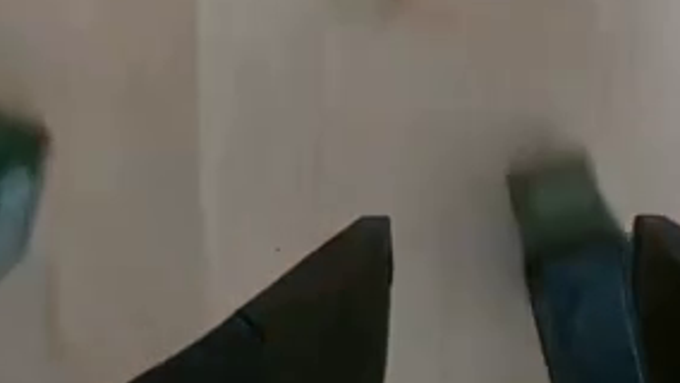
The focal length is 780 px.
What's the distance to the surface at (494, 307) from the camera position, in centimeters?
30.1 cm
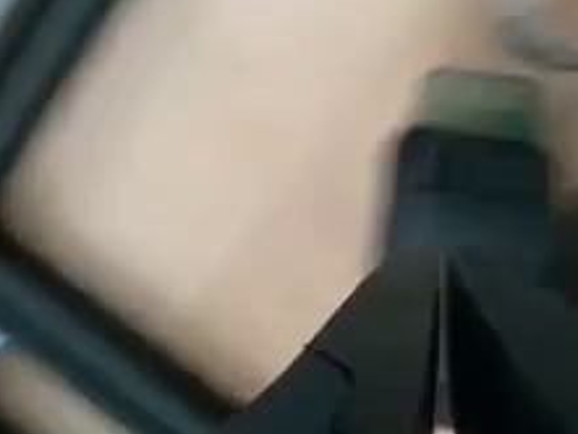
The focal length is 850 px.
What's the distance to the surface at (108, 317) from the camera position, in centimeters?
26.2 cm
